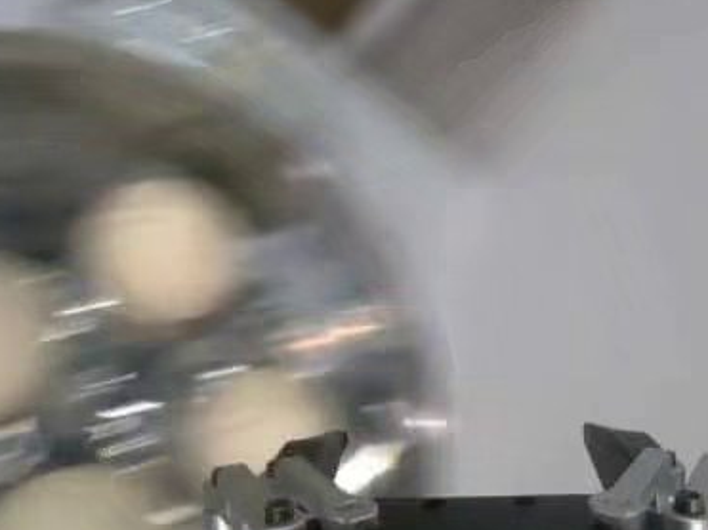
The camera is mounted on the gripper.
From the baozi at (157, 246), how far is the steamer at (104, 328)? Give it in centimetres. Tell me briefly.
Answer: Close to 4.9 centimeters.
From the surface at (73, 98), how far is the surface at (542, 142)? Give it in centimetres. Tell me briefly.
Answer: Close to 61.0 centimeters.
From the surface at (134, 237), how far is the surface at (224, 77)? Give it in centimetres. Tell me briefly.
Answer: Close to 38.6 centimeters.
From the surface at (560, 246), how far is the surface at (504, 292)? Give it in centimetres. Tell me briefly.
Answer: Close to 9.7 centimeters.
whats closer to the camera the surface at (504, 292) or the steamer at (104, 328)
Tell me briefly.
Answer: Pretty sure it's the steamer at (104, 328).
